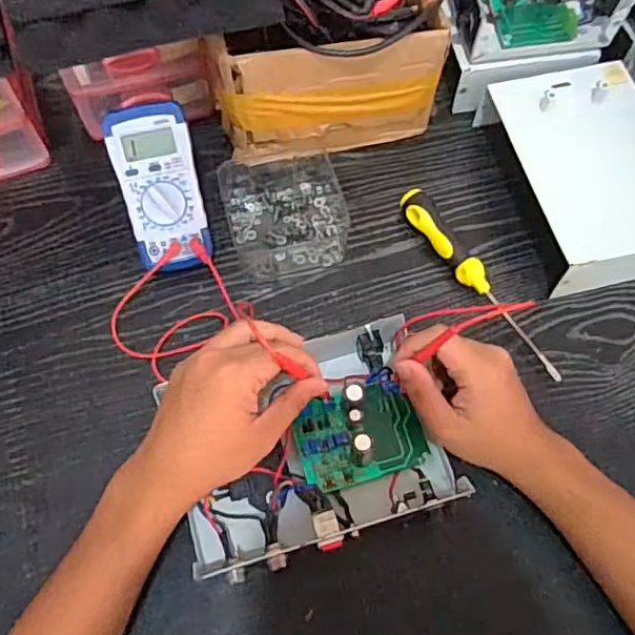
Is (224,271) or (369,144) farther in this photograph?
(369,144)

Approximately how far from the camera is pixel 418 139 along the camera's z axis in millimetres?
652

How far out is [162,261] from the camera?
0.551 metres

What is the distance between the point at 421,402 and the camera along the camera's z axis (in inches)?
18.00

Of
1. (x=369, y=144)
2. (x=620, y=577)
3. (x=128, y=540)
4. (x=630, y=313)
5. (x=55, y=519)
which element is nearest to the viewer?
(x=128, y=540)

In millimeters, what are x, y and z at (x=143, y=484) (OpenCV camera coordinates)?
(-111, 106, 398)

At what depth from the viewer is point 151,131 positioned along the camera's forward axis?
1.720 feet

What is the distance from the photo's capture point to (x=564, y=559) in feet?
1.523

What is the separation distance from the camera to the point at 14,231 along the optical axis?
59.7 centimetres

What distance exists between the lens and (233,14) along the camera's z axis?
480 mm

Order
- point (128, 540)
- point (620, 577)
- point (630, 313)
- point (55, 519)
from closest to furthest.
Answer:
point (128, 540)
point (620, 577)
point (55, 519)
point (630, 313)

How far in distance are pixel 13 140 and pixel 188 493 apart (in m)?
0.401

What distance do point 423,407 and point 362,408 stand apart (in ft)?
0.167

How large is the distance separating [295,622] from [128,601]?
0.130 meters

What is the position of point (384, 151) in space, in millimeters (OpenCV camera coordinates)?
(70, -172, 647)

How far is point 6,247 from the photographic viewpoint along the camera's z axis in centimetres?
58.8

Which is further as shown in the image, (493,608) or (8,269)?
(8,269)

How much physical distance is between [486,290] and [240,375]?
258 mm

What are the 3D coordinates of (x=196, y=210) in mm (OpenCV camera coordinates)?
(-106, -94, 546)

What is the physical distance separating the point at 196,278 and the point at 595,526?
0.382 metres

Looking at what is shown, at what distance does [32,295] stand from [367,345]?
0.310 m

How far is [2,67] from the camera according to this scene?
465 mm
